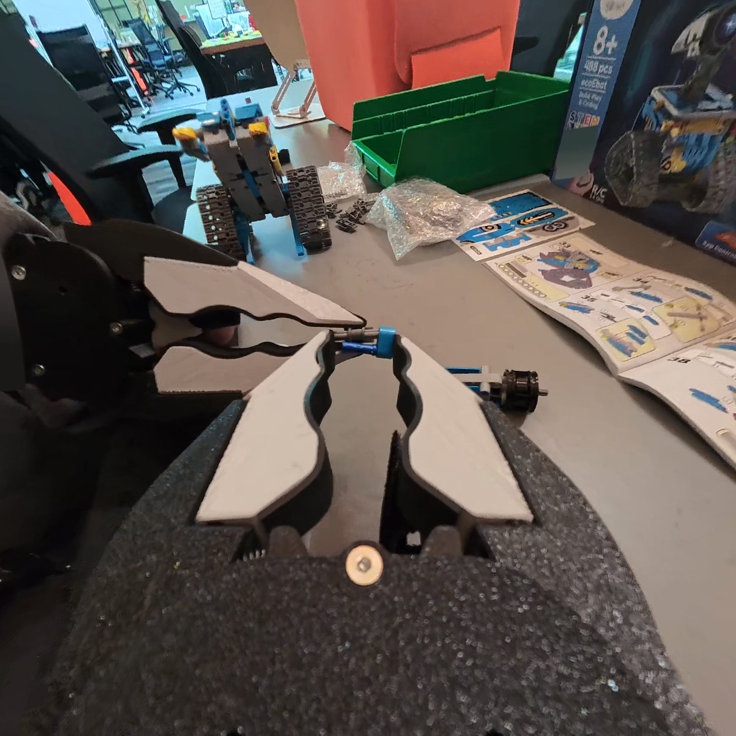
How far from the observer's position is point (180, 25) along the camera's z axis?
6.447 ft

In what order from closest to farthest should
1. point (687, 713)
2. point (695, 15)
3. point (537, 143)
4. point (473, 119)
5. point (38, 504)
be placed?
1. point (687, 713)
2. point (38, 504)
3. point (695, 15)
4. point (473, 119)
5. point (537, 143)

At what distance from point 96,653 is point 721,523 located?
278mm

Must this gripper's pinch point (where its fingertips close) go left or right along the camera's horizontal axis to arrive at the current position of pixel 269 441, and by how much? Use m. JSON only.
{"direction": "left", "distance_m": 0.025}

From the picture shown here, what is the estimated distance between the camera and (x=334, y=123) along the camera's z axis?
0.832 m

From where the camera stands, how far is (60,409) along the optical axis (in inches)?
9.51

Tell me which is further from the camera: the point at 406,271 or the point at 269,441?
the point at 406,271

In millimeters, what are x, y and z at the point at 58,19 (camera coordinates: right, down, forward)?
(-3375, -3793, 3363)

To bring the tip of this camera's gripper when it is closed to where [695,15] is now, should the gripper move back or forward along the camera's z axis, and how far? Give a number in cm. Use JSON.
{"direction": "forward", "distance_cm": 11.5}

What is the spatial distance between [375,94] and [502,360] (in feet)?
1.900

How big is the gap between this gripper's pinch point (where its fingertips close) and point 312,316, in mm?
28

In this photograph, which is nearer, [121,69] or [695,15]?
[695,15]

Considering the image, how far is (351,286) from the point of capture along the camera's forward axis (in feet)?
1.178

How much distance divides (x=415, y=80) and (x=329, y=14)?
0.231 metres

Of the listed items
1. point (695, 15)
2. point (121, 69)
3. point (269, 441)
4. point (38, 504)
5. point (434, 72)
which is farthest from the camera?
point (121, 69)

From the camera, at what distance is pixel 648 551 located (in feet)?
0.561

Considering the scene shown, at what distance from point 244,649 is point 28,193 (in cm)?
405.3

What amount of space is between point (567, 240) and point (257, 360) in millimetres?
390

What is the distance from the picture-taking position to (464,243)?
1.284ft

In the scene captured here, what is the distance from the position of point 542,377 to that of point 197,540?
26.2 centimetres

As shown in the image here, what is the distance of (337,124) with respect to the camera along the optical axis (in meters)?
0.769

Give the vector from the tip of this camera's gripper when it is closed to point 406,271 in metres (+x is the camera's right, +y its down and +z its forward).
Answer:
(0.047, -0.099, 0.215)

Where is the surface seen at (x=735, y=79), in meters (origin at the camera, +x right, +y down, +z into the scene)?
(0.309, -0.243, 0.260)

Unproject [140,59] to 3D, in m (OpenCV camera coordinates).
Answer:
(-3.301, -4.488, 4.488)

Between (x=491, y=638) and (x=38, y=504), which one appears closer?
(x=491, y=638)

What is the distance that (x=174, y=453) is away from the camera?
22.0 cm

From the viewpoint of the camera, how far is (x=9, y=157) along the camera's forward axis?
7.860 ft
